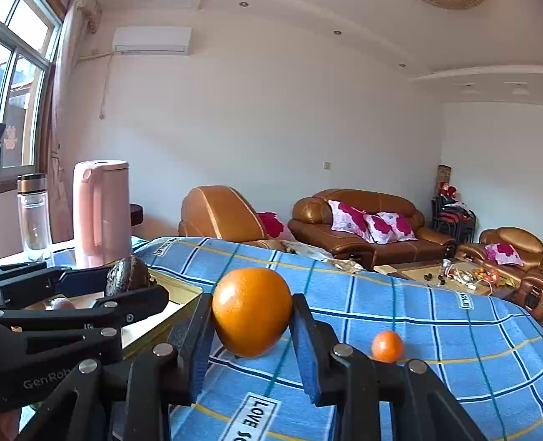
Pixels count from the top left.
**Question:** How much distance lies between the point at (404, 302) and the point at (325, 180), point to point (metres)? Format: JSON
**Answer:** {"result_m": 2.72}

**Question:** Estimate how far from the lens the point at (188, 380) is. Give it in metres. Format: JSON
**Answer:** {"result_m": 0.06}

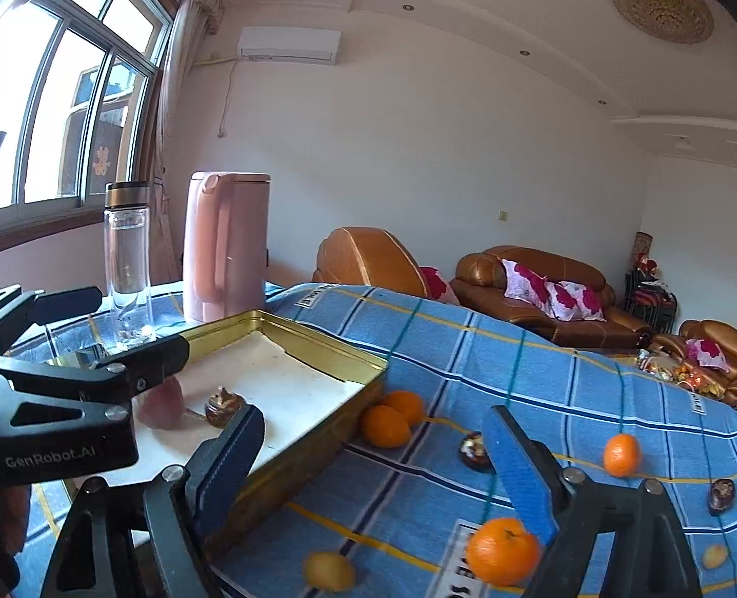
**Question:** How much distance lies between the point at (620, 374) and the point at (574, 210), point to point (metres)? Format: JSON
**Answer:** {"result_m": 3.32}

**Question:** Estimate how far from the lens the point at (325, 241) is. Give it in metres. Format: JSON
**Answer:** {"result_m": 1.98}

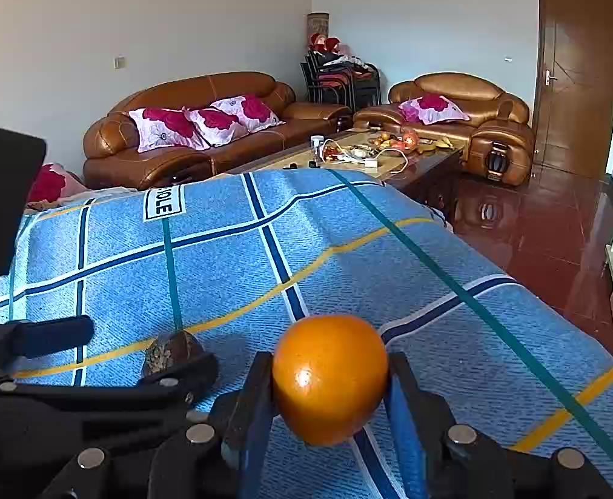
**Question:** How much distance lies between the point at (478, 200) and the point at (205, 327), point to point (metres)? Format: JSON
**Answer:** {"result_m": 2.64}

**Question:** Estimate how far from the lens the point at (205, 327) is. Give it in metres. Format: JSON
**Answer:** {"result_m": 0.23}

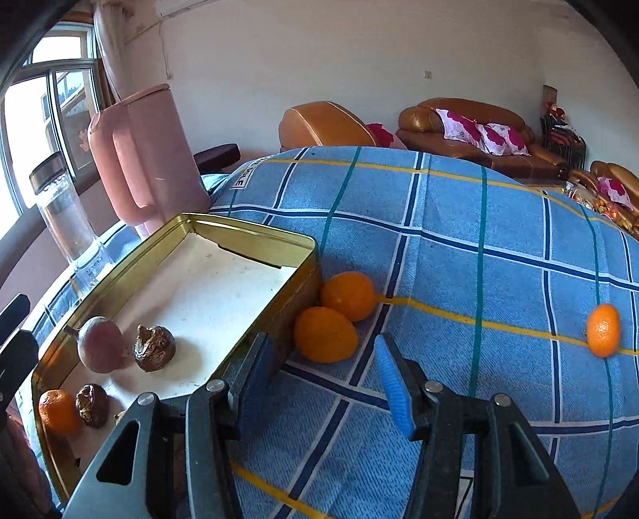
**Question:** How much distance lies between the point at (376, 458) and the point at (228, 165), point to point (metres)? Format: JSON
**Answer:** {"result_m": 2.03}

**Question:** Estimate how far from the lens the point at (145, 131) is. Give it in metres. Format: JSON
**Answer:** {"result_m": 0.21}

